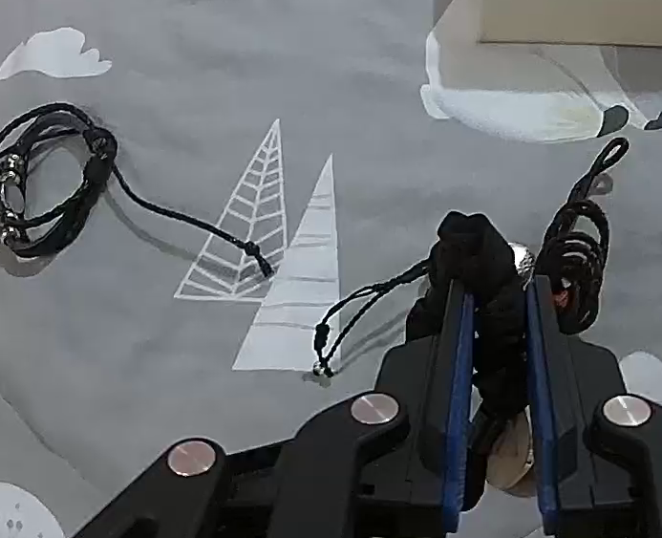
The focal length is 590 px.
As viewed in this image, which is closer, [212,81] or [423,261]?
[423,261]

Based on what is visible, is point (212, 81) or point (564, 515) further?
point (212, 81)

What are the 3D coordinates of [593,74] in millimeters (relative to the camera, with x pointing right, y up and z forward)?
(112, 83, 226)

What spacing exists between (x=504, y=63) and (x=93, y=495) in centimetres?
23.5

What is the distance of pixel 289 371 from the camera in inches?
7.47

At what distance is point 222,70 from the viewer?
0.821 ft

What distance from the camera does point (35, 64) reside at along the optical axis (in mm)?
268

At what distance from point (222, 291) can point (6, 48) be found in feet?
0.674

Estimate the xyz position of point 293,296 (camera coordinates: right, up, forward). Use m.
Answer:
(-0.013, -0.009, 0.201)

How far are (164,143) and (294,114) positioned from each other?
56 millimetres

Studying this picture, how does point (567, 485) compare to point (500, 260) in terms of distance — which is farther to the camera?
point (500, 260)

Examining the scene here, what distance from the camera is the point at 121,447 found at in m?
0.184

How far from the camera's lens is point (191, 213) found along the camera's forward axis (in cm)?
21.9

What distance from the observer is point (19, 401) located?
194 mm

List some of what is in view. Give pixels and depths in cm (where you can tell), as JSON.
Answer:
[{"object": "black beaded bracelet", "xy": [488, 280]}, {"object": "grey bedspread", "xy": [211, 41], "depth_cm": 26.0}]

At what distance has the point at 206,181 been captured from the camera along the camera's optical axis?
0.736ft

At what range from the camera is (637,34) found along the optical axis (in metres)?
0.222

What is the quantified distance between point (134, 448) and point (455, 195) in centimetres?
14.5
